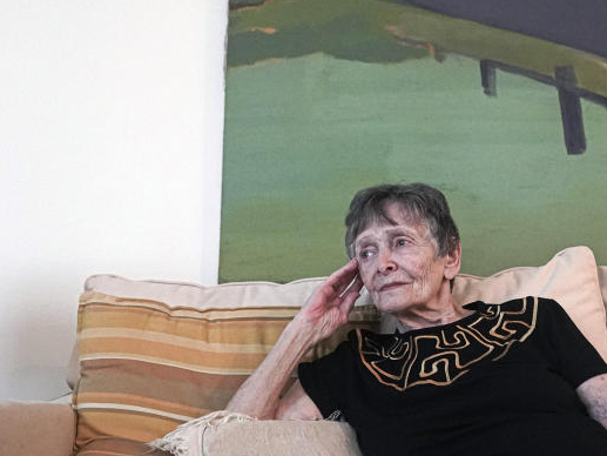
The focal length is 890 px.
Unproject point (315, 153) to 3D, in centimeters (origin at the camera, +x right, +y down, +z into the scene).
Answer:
(3, -19, 228)

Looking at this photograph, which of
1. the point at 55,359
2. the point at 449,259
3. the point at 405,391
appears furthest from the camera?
the point at 55,359

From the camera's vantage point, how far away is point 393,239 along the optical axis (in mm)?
1724

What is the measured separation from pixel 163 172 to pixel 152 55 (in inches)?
13.1

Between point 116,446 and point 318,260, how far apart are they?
2.48 feet

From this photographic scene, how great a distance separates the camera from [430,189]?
1.81m

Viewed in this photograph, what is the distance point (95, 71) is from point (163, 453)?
1174 mm

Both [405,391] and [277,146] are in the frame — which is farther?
[277,146]

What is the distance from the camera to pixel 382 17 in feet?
7.82

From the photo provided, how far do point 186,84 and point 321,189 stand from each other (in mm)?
468

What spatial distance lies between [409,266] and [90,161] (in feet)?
3.28

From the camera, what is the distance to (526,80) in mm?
2328

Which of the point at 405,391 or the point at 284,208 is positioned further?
the point at 284,208

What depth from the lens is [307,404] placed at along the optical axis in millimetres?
1612

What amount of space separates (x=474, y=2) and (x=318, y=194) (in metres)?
0.70

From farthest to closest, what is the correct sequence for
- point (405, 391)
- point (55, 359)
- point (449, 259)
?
point (55, 359) > point (449, 259) > point (405, 391)

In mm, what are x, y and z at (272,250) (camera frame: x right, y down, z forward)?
(-73, 55, 2204)

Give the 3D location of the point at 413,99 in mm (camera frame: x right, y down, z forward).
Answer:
(292, -340, 2323)

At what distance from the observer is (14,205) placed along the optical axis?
2285 mm

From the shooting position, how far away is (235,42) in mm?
2364

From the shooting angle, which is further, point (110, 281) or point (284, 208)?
point (284, 208)

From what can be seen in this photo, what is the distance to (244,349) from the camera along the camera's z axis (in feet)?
5.66

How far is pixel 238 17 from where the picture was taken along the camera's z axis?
7.82 feet
